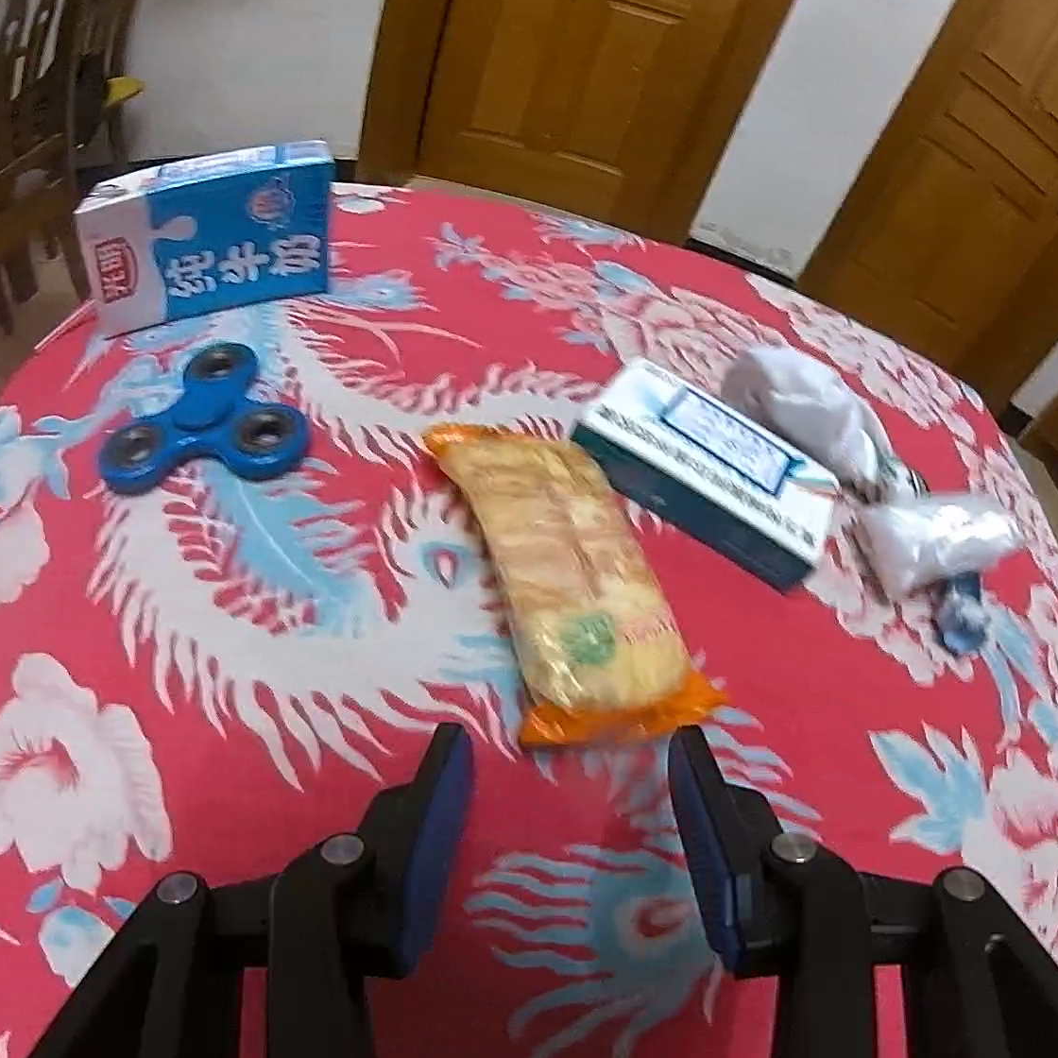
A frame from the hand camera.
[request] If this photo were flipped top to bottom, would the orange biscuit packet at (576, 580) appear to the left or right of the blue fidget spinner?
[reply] right
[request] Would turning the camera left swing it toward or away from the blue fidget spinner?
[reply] toward
